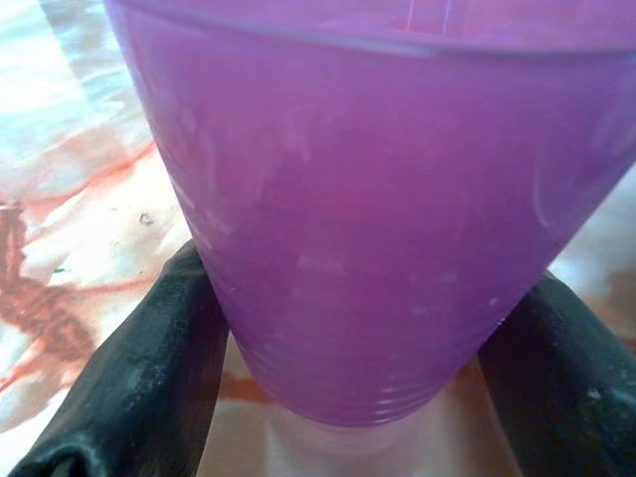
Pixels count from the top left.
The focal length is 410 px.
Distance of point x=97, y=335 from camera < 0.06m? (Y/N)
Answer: N.
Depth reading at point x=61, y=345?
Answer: Somewhere near 0.112m.
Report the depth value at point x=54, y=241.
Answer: Around 0.142m.
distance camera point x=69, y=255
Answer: It's 0.137m away.
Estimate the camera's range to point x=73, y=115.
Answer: The camera is 0.212m from point x=73, y=115.
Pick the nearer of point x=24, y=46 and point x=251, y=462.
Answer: Going with point x=251, y=462.
